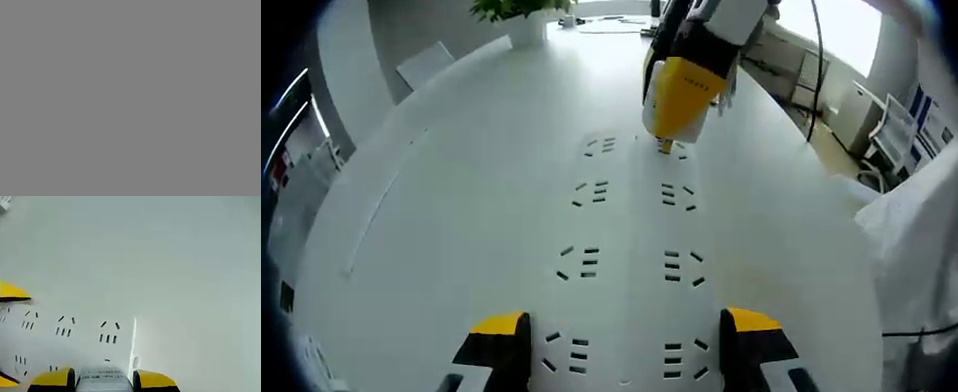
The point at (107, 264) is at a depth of 213 mm.
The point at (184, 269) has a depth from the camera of 211 mm.
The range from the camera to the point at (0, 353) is 141 mm.
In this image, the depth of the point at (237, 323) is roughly 184 mm.
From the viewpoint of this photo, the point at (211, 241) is 230 mm away.
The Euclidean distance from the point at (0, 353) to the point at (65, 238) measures 188 mm.
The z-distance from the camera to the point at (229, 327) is 182 mm.
